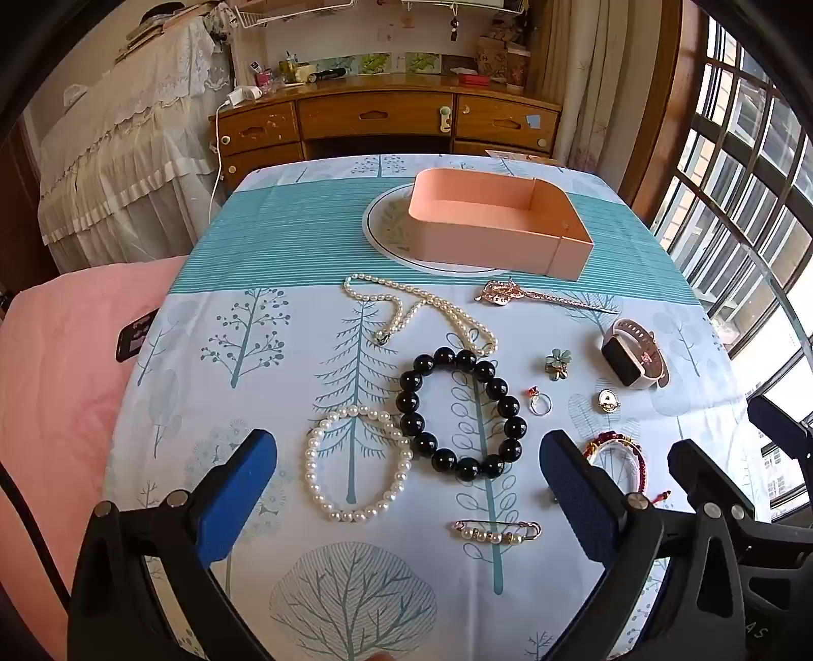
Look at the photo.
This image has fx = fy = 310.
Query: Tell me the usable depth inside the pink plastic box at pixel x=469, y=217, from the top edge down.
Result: approx. 4.6 cm
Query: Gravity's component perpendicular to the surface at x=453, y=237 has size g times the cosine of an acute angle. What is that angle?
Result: approx. 89 deg
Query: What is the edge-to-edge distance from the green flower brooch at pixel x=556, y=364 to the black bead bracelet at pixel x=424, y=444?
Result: approx. 4.1 cm
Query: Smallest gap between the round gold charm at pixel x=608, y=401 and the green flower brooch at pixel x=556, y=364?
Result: approx. 3.1 cm
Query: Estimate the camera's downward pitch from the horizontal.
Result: approx. 53 deg
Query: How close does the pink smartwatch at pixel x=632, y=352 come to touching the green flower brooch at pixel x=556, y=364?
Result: approx. 3.9 cm
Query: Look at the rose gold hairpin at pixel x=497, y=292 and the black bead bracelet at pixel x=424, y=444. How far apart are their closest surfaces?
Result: approx. 6.3 cm
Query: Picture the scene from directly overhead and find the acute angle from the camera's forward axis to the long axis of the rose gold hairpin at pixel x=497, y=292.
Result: approx. 89 deg
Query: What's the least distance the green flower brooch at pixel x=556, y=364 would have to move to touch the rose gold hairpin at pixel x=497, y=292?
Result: approx. 5.5 cm
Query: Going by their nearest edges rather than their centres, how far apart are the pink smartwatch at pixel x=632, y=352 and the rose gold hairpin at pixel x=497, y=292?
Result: approx. 2.0 cm
